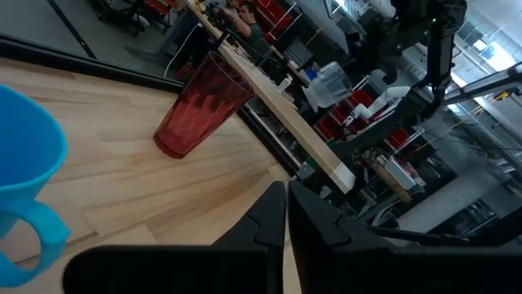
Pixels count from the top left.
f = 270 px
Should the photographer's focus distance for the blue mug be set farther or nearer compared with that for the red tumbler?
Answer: Nearer.
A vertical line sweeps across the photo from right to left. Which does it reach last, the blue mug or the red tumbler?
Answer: The blue mug.
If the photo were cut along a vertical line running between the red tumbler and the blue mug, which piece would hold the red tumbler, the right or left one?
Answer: Right.
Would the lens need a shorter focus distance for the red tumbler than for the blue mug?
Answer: No.
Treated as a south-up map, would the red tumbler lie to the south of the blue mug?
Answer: Yes.
